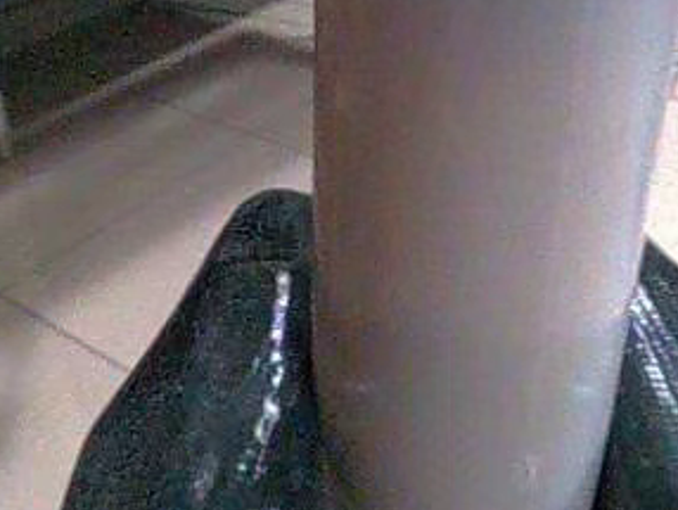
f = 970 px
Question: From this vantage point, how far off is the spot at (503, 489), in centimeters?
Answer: ~6.4 cm.

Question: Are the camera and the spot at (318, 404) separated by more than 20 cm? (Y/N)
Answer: N.

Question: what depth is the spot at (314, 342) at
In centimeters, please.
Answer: ~6.7 cm.

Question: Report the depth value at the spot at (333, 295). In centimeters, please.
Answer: ~6.3 cm.

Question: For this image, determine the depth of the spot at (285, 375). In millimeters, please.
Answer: ~62 mm.

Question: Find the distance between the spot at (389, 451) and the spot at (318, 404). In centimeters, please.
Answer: ~0.6 cm.

